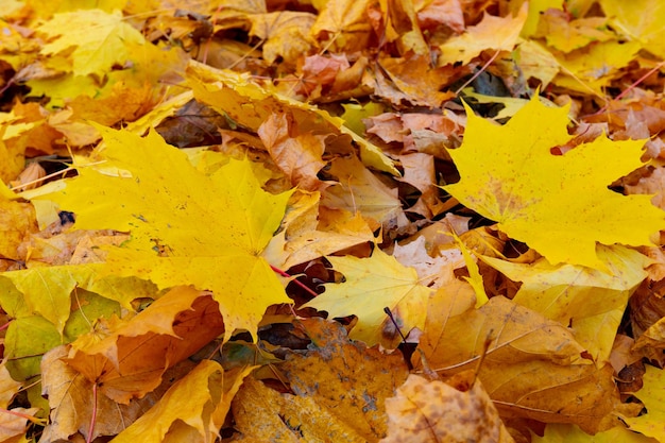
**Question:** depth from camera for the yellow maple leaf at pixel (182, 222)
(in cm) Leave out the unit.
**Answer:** 48.7

